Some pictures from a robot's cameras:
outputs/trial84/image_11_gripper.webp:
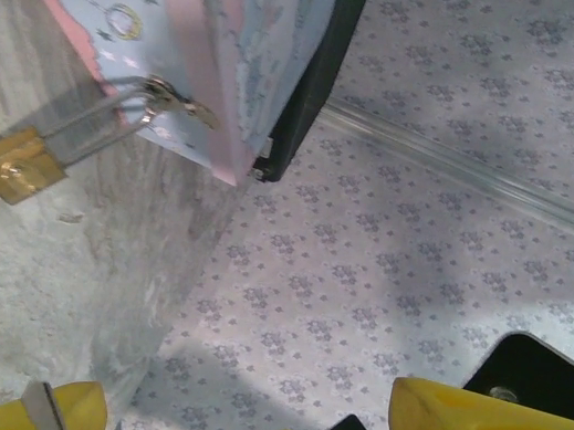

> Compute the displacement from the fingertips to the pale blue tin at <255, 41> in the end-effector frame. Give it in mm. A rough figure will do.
About 4 millimeters to the right, 69 millimeters up and 105 millimeters forward.
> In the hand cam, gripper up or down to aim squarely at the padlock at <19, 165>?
The answer is up.
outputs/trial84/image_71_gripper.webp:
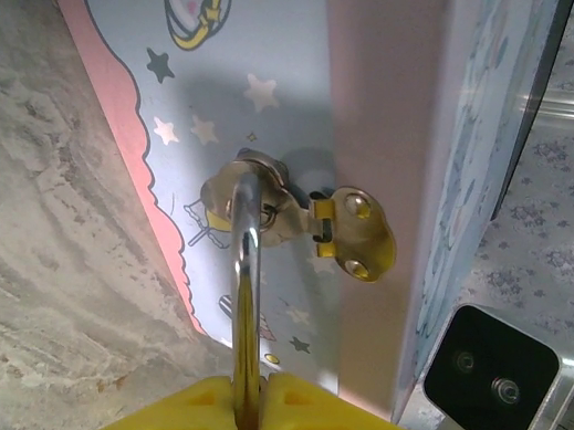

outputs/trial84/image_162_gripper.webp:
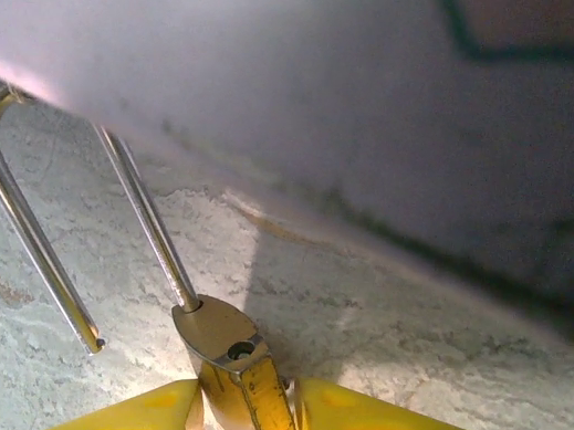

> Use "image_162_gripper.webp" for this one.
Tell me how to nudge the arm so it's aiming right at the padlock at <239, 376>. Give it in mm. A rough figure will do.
About 1 millimeter to the left and 13 millimeters up.
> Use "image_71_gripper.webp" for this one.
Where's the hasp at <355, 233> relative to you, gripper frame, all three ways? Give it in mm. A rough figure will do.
Looks like 19 millimeters to the right, 40 millimeters up and 1 millimeter forward.
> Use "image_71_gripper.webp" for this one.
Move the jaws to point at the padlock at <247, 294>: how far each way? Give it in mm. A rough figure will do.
0 millimeters to the right and 31 millimeters up should do it.
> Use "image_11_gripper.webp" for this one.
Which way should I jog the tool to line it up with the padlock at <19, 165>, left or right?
It's left for the padlock at <19, 165>.
